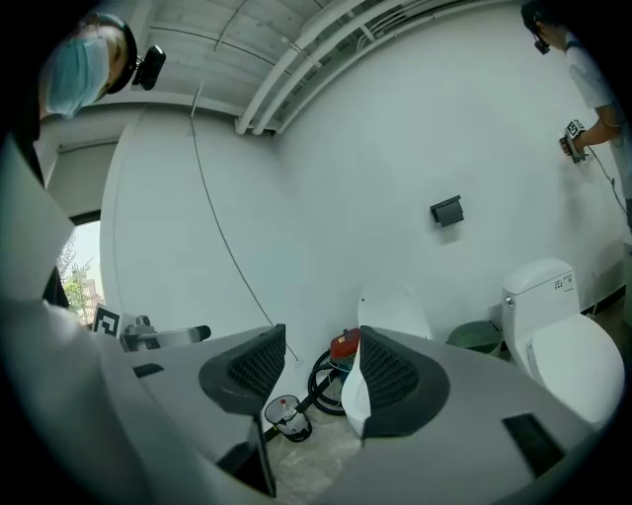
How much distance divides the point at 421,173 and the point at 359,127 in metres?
0.607

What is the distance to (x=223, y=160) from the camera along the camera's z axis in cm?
108.0

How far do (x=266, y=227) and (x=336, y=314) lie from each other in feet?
3.427

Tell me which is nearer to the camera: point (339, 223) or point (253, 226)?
point (253, 226)

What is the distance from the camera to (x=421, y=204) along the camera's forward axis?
2.679 feet

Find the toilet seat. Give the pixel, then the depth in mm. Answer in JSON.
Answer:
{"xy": [395, 309], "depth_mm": 718}

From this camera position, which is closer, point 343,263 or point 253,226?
point 253,226

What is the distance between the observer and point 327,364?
100.3 cm

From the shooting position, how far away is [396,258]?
0.983 meters

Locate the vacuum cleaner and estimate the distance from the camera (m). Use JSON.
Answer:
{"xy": [342, 345], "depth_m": 0.976}

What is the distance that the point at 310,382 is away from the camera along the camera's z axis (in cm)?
92.7

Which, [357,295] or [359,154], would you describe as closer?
[359,154]

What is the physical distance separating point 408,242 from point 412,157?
0.571 metres

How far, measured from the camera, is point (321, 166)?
1246mm

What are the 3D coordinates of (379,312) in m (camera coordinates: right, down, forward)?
(0.350, 0.333, 0.777)

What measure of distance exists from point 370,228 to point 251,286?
956 millimetres

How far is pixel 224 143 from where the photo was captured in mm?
1123

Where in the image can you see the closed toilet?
(562, 355)

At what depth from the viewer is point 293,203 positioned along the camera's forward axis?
4.911 feet

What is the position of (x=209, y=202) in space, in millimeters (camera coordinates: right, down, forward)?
(-791, -373, 924)
